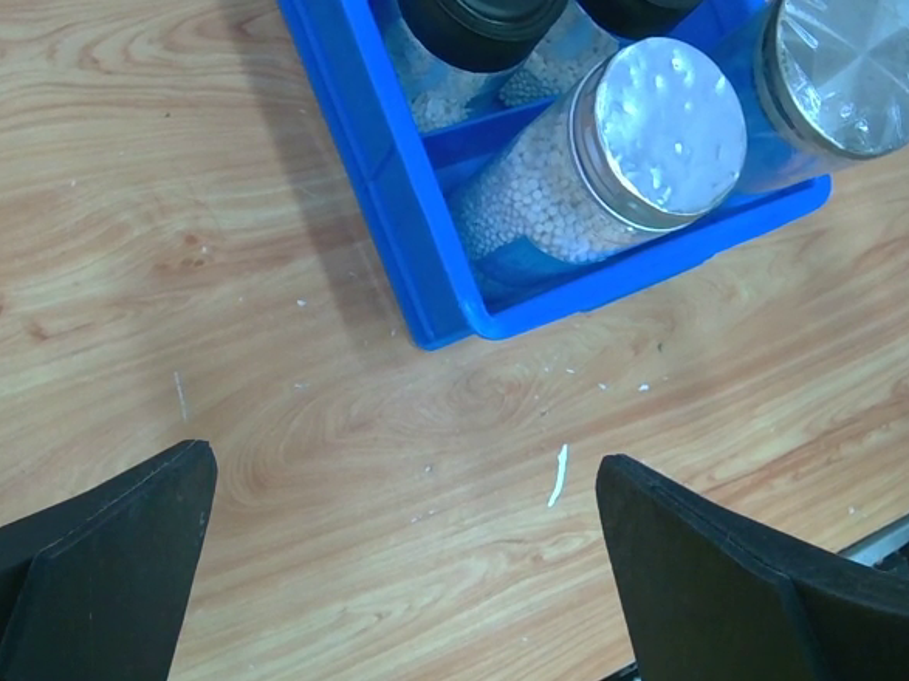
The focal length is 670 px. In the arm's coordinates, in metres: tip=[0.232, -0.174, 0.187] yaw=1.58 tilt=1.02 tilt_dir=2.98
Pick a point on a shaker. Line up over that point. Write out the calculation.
Shaker: pixel (618, 166)
Where the gripper would land: (305, 461)
Gap right in the image ≈ 0.069 m
Gap up in the image ≈ 0.087 m
Image right, in the arm's axes = (cos(yaw), sin(yaw)) = (cos(1.58), sin(1.58)) = (-0.009, 1.000)
Image up, in the arm's axes = (-sin(yaw), cos(yaw)) = (-1.000, -0.009)
Move = gap right * image right + gap up * image up = 0.069 * (-0.009, 1.000) + 0.087 * (-1.000, -0.009) = (-0.088, 0.068) m
Goal = tip + move = (0.232, -0.174) + (-0.088, 0.068) = (0.144, -0.106) m
Distance to move = sqrt((-0.088)^2 + 0.068^2) = 0.111 m
Already lined up (within 0.02 m)? 0.111 >= 0.02, so no
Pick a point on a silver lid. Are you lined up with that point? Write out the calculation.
Silver lid: pixel (660, 143)
Where the gripper would land: (305, 461)
Gap right in the image ≈ 0.083 m
Gap up in the image ≈ 0.097 m
Image right, in the arm's axes = (cos(yaw), sin(yaw)) = (cos(1.58), sin(1.58)) = (-0.009, 1.000)
Image up, in the arm's axes = (-sin(yaw), cos(yaw)) = (-1.000, -0.009)
Move = gap right * image right + gap up * image up = 0.083 * (-0.009, 1.000) + 0.097 * (-1.000, -0.009) = (-0.098, 0.082) m
Goal = tip + move = (0.232, -0.174) + (-0.098, 0.082) = (0.134, -0.092) m
Distance to move = sqrt((-0.098)^2 + 0.082^2) = 0.128 m
Lined up (within 0.02 m)? 0.128 >= 0.02, so no
